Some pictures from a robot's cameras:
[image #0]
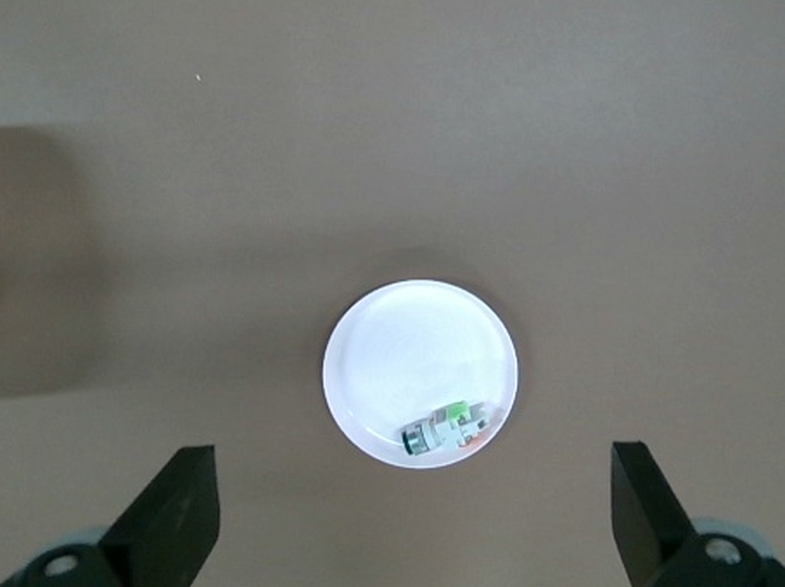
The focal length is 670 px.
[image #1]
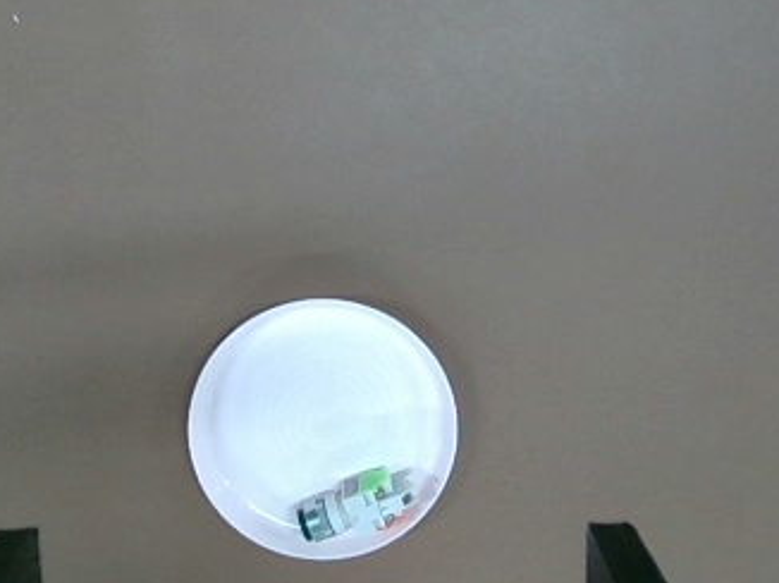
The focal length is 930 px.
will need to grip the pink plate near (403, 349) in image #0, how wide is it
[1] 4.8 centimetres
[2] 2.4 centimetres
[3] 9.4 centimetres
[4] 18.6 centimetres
[4] 18.6 centimetres
